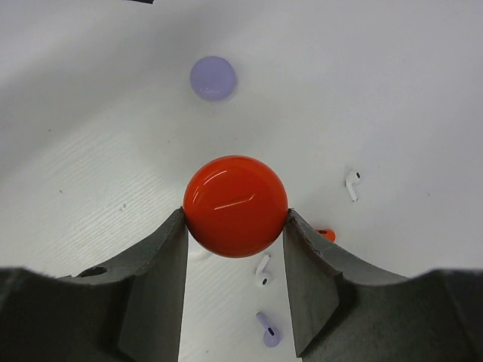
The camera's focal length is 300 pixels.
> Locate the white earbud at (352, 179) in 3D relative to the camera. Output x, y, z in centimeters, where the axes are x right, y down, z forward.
(11.6, -0.3, 30.7)
